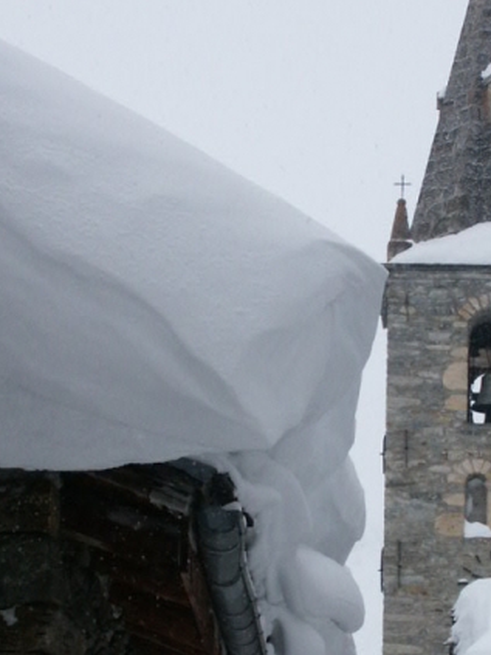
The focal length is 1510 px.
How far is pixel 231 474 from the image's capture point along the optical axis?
13.5 feet

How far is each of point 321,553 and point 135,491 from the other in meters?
1.81

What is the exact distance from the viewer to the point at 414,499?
24041 mm

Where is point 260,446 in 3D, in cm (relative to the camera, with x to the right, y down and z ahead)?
(4, 30, 386)

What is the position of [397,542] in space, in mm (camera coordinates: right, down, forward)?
(2402, 3407, 23758)

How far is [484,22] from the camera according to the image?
29.2m

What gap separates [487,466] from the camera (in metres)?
24.0

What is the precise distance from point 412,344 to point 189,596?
2087 centimetres

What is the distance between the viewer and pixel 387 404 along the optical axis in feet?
81.1

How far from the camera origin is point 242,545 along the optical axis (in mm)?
4275

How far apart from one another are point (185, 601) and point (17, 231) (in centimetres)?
150

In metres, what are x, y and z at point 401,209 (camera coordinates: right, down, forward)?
(3.08, -2.31, 30.01)

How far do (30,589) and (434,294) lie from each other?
70.7ft

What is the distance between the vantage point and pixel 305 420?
4.52 meters

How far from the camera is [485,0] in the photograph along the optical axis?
29585 millimetres

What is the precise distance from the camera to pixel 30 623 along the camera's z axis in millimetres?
3947
